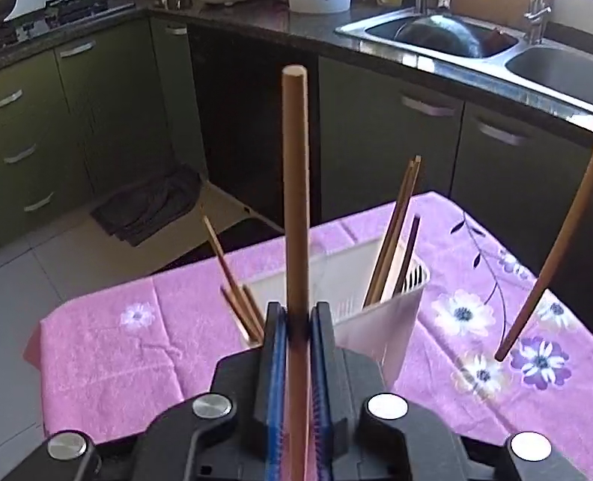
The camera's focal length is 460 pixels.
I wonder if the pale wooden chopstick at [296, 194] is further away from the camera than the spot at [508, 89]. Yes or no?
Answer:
no
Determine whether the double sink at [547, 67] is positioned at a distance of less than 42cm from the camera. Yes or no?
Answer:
no
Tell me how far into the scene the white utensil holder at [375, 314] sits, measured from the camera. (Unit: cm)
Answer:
about 32.3cm
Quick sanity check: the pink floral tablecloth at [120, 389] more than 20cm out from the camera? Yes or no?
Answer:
yes
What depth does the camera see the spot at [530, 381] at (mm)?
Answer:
about 422mm
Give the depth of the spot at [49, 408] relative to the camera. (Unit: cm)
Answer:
about 41.6cm
